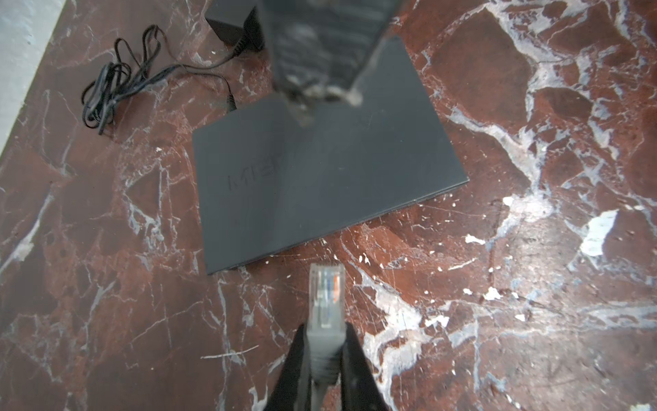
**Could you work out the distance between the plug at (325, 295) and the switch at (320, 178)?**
77mm

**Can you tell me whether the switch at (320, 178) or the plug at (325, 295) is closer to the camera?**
the plug

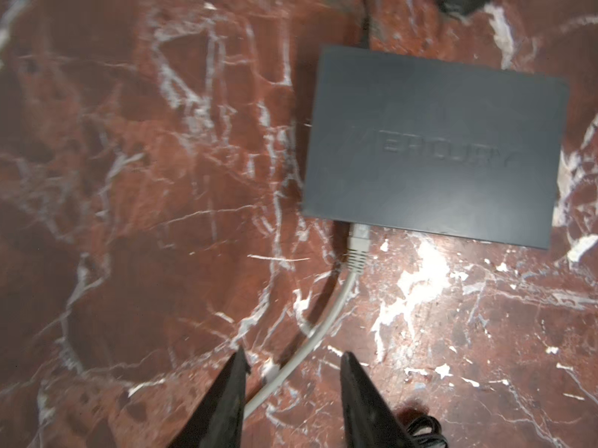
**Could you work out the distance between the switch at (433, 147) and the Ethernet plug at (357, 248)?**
76mm

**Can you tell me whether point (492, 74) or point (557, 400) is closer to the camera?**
point (492, 74)

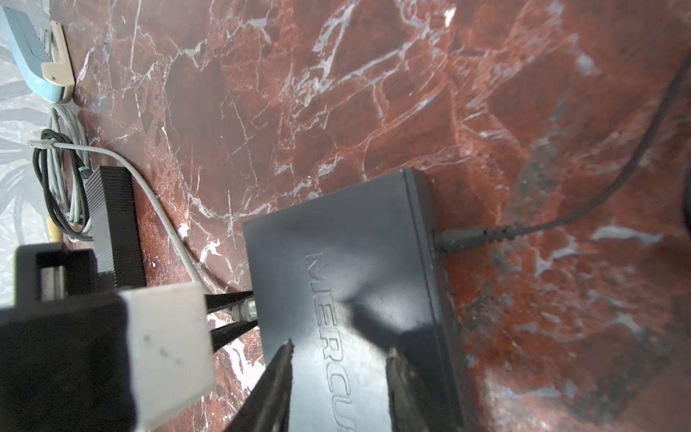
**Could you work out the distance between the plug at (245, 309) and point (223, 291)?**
52mm

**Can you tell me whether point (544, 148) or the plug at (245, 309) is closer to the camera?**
point (544, 148)

